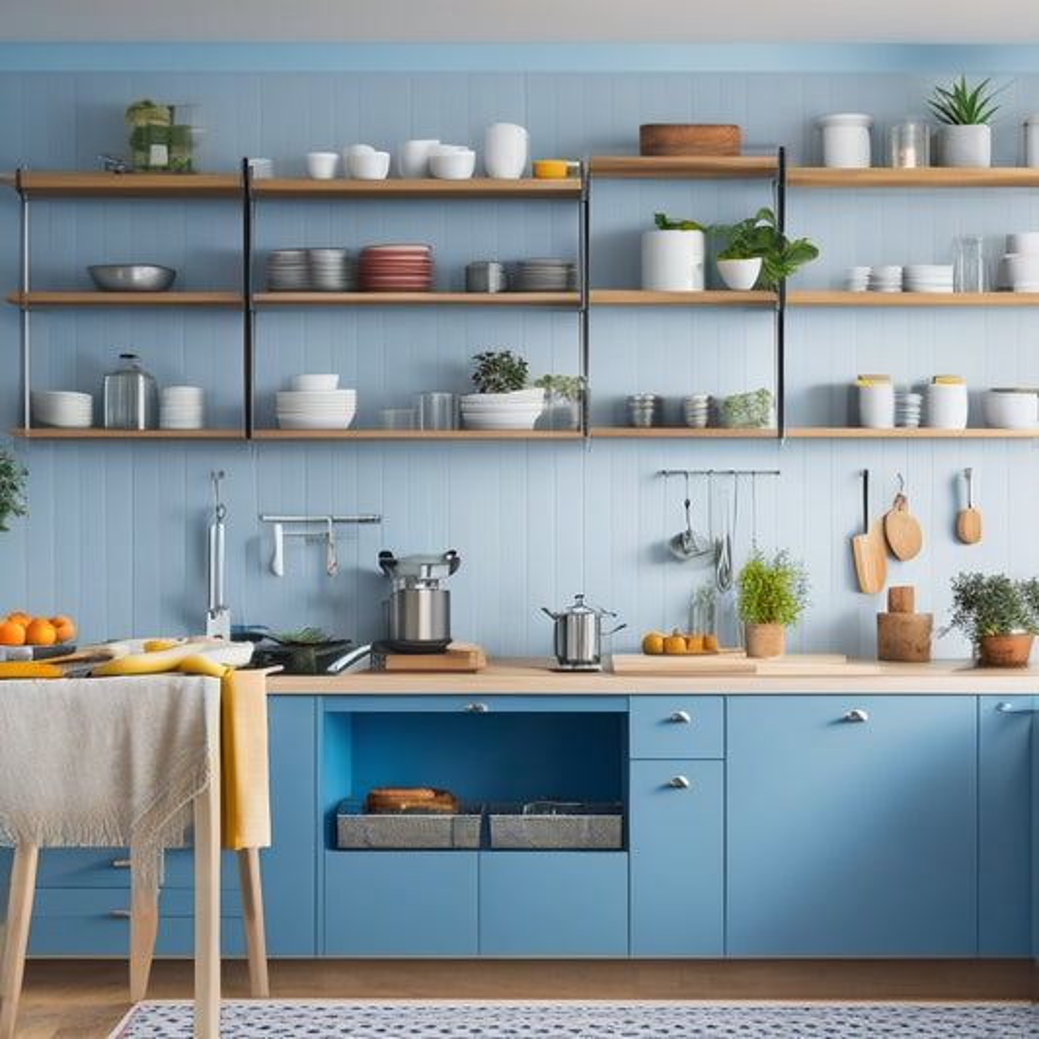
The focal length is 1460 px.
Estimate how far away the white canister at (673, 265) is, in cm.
430.1
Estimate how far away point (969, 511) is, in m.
4.455
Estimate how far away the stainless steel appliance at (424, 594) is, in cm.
416.8
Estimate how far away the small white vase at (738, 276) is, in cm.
429.3
